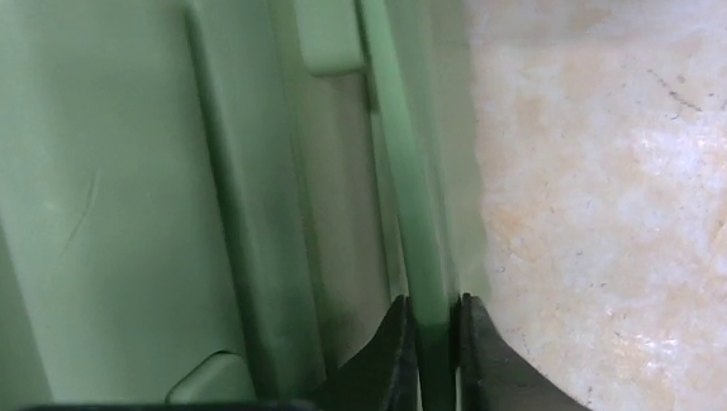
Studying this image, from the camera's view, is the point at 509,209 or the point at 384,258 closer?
the point at 384,258

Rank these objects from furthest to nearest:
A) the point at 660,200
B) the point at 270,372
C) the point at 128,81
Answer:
the point at 660,200 → the point at 270,372 → the point at 128,81

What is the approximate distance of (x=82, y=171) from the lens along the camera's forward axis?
86mm

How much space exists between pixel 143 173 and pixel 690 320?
0.29 metres

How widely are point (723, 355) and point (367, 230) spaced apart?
9.87 inches

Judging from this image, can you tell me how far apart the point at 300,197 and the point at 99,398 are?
49 mm

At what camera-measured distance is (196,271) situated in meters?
0.10

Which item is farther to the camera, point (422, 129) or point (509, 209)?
point (509, 209)

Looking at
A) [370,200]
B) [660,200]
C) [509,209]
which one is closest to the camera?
[370,200]

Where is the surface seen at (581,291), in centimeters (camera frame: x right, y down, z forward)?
(12.4, 4.9, 29.4)

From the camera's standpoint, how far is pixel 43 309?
9.0 cm

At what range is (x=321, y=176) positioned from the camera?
4.65 inches

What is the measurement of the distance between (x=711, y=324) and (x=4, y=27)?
0.31 meters

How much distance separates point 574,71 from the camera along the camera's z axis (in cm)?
27.2

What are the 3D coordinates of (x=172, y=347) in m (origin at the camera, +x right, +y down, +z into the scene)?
(-0.031, 0.024, 0.094)

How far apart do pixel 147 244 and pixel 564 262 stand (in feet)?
0.83

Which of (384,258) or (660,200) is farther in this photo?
(660,200)

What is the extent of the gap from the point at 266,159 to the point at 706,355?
281 mm

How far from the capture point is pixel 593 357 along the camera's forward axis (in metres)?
0.30

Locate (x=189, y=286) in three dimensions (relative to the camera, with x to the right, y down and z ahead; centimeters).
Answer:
(-2.8, 1.4, 9.5)

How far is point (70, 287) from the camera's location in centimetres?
8.8

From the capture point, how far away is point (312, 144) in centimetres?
11.7

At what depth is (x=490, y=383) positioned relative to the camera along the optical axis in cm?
8.3
